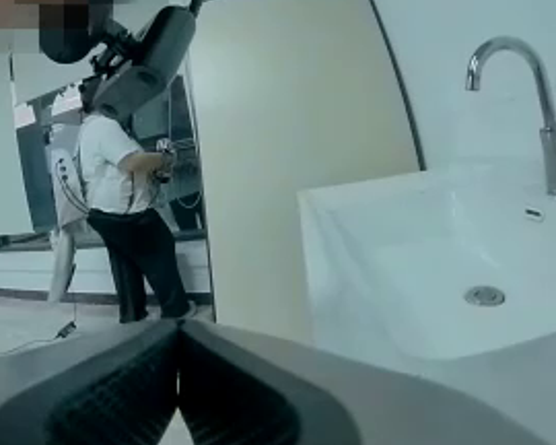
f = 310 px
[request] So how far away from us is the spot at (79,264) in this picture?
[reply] About 2.24 metres.
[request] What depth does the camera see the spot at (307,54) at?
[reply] About 1.25 metres.
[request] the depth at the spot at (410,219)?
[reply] About 0.78 metres.
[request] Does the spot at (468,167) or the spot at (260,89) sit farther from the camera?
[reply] The spot at (260,89).
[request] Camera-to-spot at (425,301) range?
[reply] About 0.55 metres.
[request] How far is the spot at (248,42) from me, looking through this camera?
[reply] About 1.27 metres.
